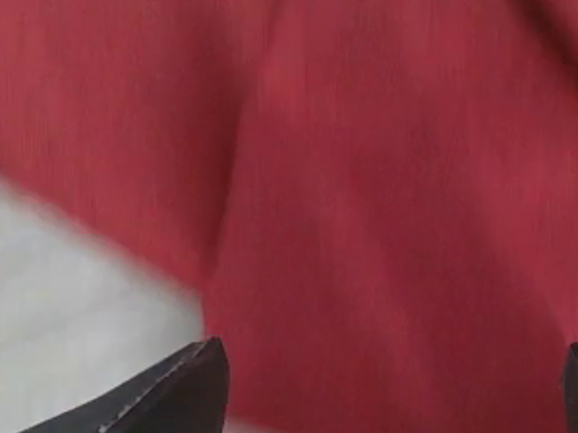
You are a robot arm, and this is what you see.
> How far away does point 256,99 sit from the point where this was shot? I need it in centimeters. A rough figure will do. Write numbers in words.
eighteen centimetres
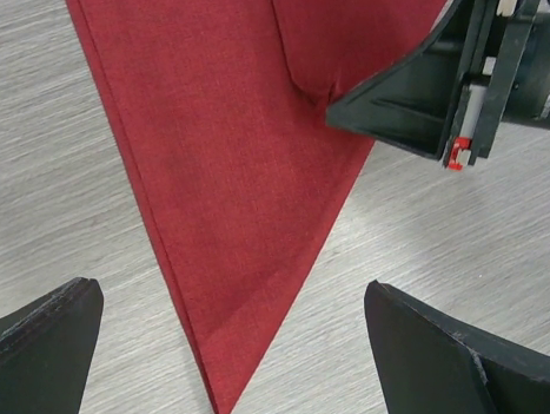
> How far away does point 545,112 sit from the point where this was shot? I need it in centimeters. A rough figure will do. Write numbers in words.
twenty-four centimetres
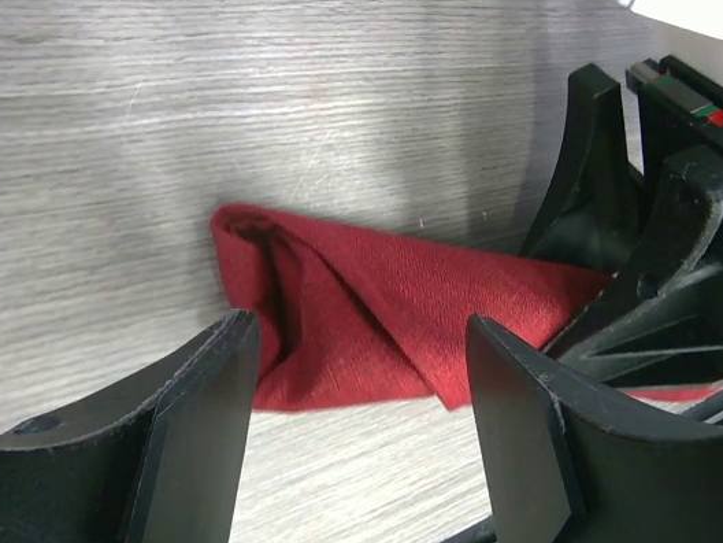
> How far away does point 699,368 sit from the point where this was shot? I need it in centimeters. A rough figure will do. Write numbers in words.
twenty centimetres
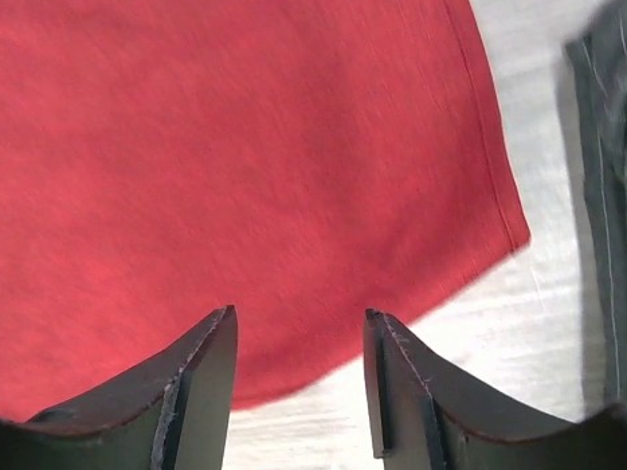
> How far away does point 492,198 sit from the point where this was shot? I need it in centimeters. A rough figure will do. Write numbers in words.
twenty-four centimetres
